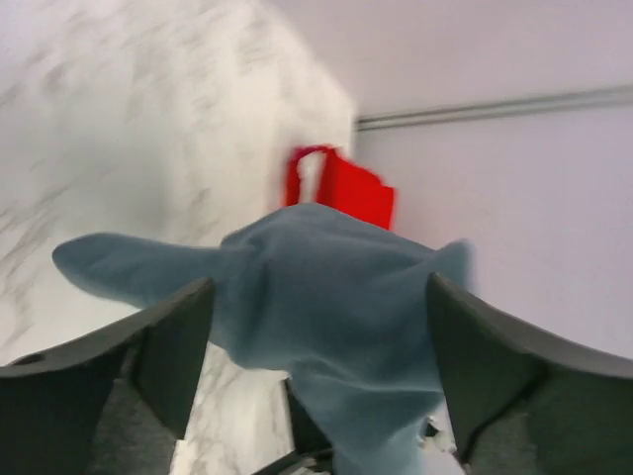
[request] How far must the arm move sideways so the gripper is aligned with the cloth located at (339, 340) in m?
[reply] right 0.009 m
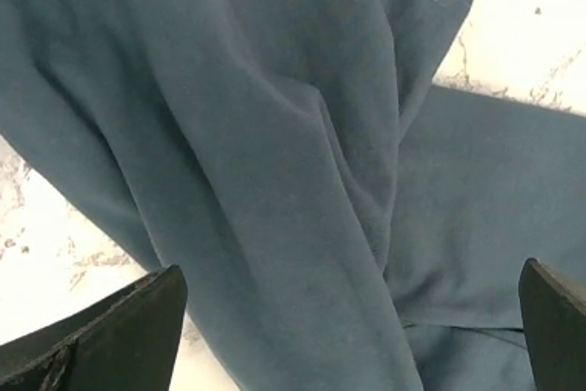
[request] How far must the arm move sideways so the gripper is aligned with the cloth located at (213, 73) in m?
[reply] left 0.043 m
